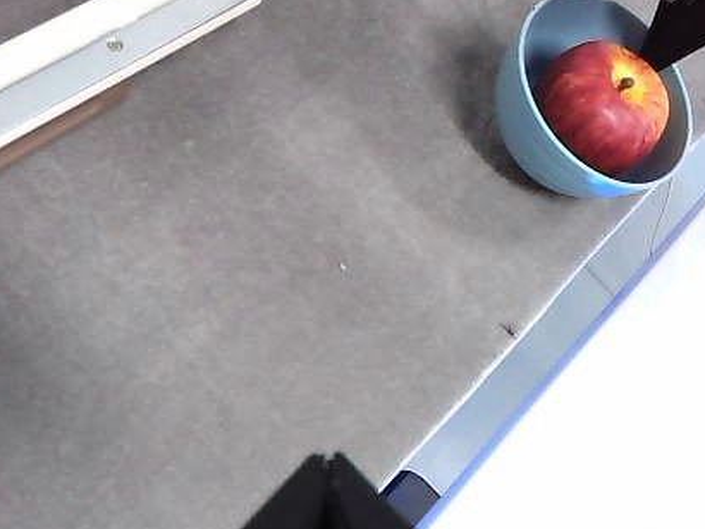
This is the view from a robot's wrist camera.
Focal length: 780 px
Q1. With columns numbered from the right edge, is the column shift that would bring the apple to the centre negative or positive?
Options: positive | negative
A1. positive

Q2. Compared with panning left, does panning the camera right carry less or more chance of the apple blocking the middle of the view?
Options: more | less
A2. more

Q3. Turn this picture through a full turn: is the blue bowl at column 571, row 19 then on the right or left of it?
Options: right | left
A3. right

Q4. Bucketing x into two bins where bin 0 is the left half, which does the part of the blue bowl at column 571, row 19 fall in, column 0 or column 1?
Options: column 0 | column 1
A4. column 1

